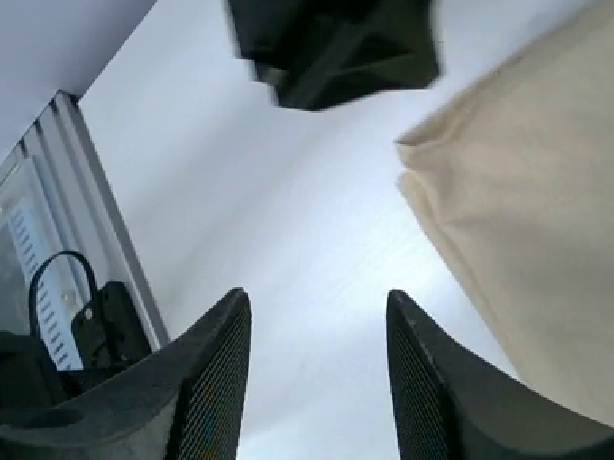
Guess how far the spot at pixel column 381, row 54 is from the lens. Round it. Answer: approx. 23 centimeters
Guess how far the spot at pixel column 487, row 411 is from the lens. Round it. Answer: approx. 8 centimeters
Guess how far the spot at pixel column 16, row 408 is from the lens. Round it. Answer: approx. 36 centimeters
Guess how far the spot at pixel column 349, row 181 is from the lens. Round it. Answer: approx. 39 centimeters
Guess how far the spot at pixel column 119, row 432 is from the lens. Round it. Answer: approx. 7 centimeters
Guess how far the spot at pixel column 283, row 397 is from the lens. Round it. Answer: approx. 41 centimeters
